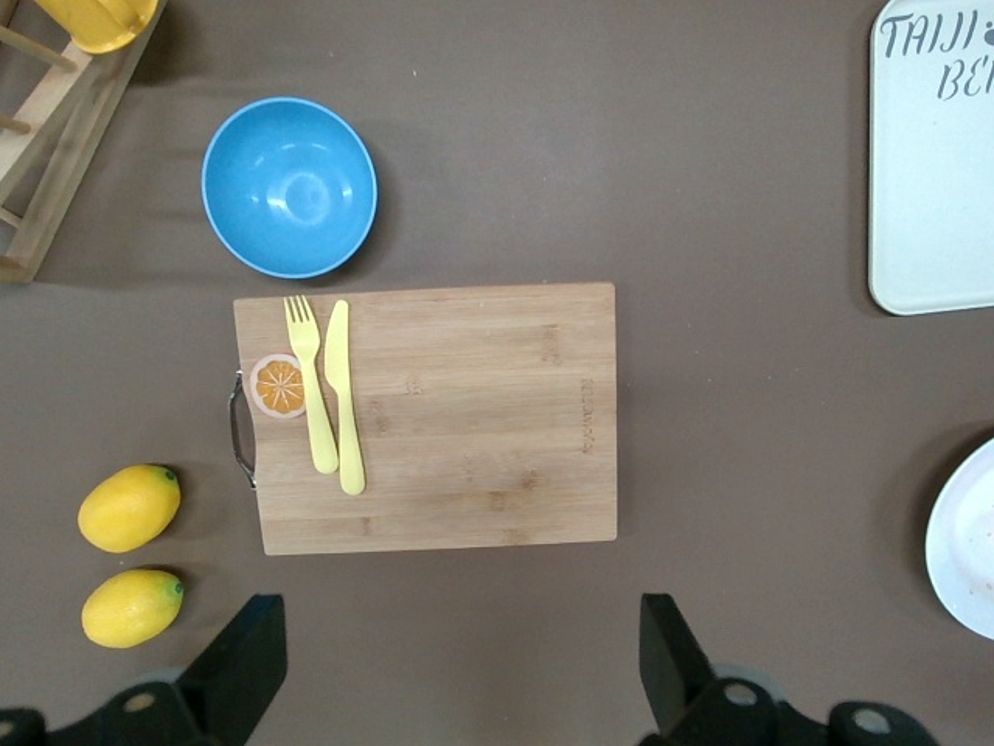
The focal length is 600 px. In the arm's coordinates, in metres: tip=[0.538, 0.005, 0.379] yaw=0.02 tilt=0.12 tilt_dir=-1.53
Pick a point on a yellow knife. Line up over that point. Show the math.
Yellow knife: pixel (336, 342)
Where the gripper would land: (488, 362)
Error right in the image ≈ -0.131 m
Error up in the image ≈ 0.021 m
Image right, in the arm's axes = (cos(yaw), sin(yaw)) = (cos(0.02), sin(0.02)) = (1.000, 0.020)
Image up, in the arm's axes = (-sin(yaw), cos(yaw)) = (-0.020, 1.000)
Move = error right · image right + error up · image up = -0.131 · (1.000, 0.020) + 0.021 · (-0.020, 1.000) = (-0.131, 0.018) m
New position = tip + move = (0.538, 0.005) + (-0.131, 0.018) = (0.407, 0.023) m
Length of the move = √((-0.131)² + 0.018²) = 0.132 m
Lined up before moving (within 0.02 m)? 0.132 ≥ 0.02, so no
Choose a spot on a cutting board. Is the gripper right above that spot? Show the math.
Cutting board: pixel (485, 387)
Where the gripper would land: (488, 362)
Error right in the image ≈ -0.003 m
Error up in the image ≈ -0.022 m
Image right, in the arm's axes = (cos(yaw), sin(yaw)) = (cos(0.02), sin(0.02)) = (1.000, 0.020)
Image up, in the arm's axes = (-sin(yaw), cos(yaw)) = (-0.020, 1.000)
Move = error right · image right + error up · image up = -0.003 · (1.000, 0.020) + (-0.022) · (-0.020, 1.000) = (-0.003, -0.022) m
New position = tip + move = (0.538, 0.005) + (-0.003, -0.022) = (0.535, -0.017) m
Length of the move = √((-0.003)² + (-0.022)²) = 0.022 m
Lined up (within 0.02 m)? 0.022 ≥ 0.02, so no
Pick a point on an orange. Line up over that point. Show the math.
Orange: pixel (274, 381)
Where the gripper would land: (488, 362)
Error right in the image ≈ -0.186 m
Error up in the image ≈ -0.012 m
Image right, in the arm's axes = (cos(yaw), sin(yaw)) = (cos(0.02), sin(0.02)) = (1.000, 0.020)
Image up, in the arm's axes = (-sin(yaw), cos(yaw)) = (-0.020, 1.000)
Move = error right · image right + error up · image up = -0.186 · (1.000, 0.020) + (-0.012) · (-0.020, 1.000) = (-0.186, -0.016) m
New position = tip + move = (0.538, 0.005) + (-0.186, -0.016) = (0.352, -0.011) m
Length of the move = √((-0.186)² + (-0.016)²) = 0.187 m
Lined up before moving (within 0.02 m)? 0.187 ≥ 0.02, so no
